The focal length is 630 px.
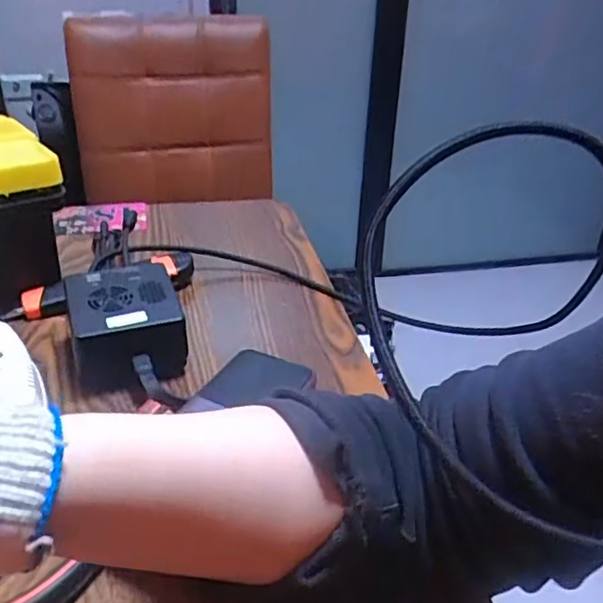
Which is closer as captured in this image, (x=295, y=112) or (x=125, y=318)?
(x=125, y=318)

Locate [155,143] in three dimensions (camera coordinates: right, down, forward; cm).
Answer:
(-27.9, -30.2, 120.5)

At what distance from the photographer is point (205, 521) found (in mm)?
225

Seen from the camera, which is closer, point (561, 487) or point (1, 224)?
point (561, 487)

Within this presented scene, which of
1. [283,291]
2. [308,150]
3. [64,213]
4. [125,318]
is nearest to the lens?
[125,318]

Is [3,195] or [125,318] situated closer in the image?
[125,318]

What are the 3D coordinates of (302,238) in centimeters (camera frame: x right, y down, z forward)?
(0.1, -6.2, 61.6)

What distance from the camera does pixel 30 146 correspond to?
0.481 metres

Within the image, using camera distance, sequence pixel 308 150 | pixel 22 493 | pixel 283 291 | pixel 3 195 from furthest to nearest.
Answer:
pixel 308 150 > pixel 283 291 > pixel 3 195 > pixel 22 493

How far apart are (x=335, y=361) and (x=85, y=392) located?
0.175 metres

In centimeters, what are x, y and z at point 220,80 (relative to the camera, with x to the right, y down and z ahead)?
(-14.6, -40.0, 114.3)

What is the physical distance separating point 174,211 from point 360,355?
29.9 cm

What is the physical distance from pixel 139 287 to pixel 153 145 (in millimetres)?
844

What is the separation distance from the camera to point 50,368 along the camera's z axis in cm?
44.2

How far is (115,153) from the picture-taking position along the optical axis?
122.3 centimetres

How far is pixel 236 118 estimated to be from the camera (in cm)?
129.2

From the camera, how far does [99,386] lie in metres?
0.422

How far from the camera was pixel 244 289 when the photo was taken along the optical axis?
1.821ft

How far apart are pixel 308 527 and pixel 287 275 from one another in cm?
33.1

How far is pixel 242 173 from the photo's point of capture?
1384mm

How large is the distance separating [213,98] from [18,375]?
2.858 feet

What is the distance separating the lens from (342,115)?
1338 mm

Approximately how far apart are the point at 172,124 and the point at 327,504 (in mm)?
1042
